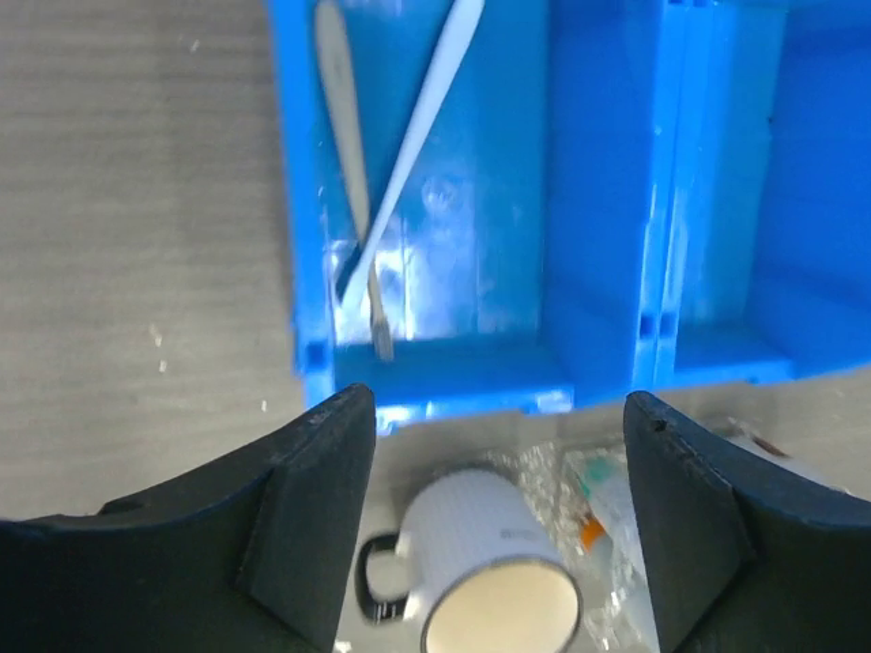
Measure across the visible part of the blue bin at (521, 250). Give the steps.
Physical size ≈ 14.9 cm
Edges: (290, 215), (667, 215)
Size in pixels = 667 − 290 = 377 px
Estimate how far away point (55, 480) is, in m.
0.311
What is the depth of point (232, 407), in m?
0.329
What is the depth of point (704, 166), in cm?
37.0
